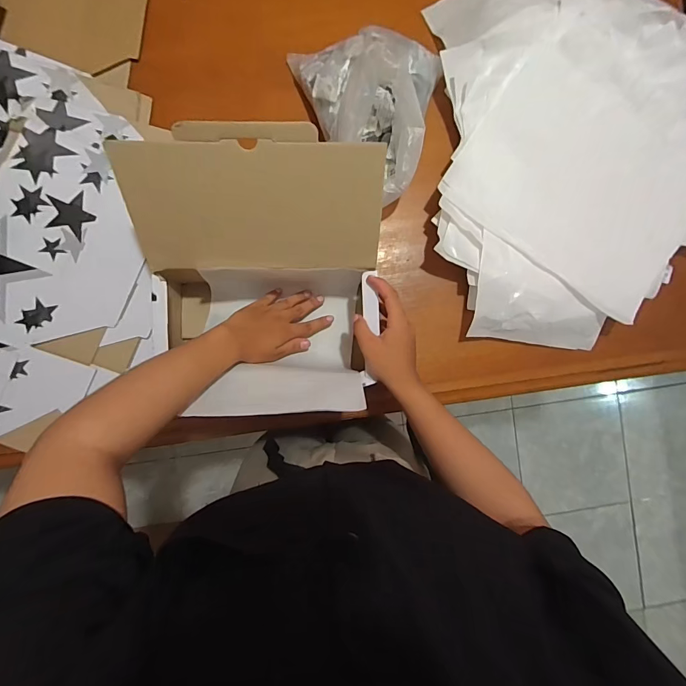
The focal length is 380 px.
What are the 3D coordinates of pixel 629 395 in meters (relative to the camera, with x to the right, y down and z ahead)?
(1.056, 0.193, 1.392)

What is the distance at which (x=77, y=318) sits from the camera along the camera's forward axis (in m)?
0.530

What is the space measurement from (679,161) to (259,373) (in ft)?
2.258

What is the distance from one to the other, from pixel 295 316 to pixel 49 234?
34.4cm

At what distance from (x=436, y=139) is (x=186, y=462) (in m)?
1.245

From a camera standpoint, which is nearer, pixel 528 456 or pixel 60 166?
pixel 60 166

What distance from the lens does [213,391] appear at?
450 mm

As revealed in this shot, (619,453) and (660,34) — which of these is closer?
(660,34)

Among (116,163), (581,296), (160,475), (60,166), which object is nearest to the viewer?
(116,163)

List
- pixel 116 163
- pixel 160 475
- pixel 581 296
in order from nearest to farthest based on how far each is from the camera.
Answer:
pixel 116 163
pixel 581 296
pixel 160 475

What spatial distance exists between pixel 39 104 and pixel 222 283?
32.9 cm

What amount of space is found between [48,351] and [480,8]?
2.624 ft

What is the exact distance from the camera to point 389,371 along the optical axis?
0.458 meters

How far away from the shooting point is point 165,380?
0.382 metres

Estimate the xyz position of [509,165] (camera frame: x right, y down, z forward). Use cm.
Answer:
(24.9, -26.6, 56.6)

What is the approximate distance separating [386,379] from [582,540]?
1.449 m

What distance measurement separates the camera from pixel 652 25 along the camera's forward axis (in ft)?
1.743

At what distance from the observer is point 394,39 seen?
50.6 cm

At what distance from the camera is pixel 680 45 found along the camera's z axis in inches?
21.01

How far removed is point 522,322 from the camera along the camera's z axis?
1.832 feet

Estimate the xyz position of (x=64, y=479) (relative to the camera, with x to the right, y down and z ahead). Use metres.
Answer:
(-0.204, 0.100, 0.276)

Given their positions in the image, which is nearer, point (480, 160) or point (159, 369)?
point (159, 369)

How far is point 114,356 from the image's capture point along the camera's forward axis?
0.552 meters
